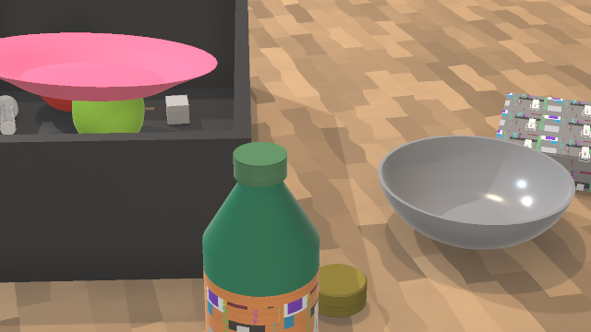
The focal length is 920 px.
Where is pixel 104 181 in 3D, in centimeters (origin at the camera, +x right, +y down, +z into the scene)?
(-14.0, 1.1, 67.0)

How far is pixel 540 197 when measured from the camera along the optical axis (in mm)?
792

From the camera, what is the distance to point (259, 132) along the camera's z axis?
0.956m

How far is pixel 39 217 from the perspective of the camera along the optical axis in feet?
2.234

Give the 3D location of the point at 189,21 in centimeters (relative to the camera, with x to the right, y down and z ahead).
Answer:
(-11.8, -16.1, 101.8)

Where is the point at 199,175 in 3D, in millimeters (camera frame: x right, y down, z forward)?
(-70, 7, 672)

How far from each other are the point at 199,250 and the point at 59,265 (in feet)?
0.357

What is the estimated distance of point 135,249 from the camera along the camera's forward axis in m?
0.698

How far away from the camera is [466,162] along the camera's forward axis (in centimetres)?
83.7

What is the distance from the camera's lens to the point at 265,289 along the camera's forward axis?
0.506 metres

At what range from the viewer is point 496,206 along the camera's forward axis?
0.810m

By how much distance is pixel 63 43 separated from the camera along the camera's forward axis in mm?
920

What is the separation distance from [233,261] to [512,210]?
373mm

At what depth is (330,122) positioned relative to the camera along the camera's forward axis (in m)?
0.980

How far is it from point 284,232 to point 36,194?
0.250 metres
